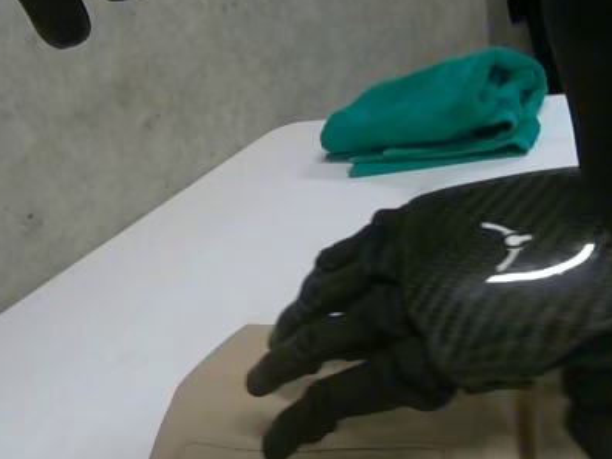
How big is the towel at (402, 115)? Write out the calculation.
Physical span ≈ 24.7 cm
Edges: (325, 126), (544, 96)
Span in pixels = √((544 − 325)² + (126 − 96)²) = 221 px
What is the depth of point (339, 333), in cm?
24.7
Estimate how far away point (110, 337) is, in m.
0.532
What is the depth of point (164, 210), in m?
0.805
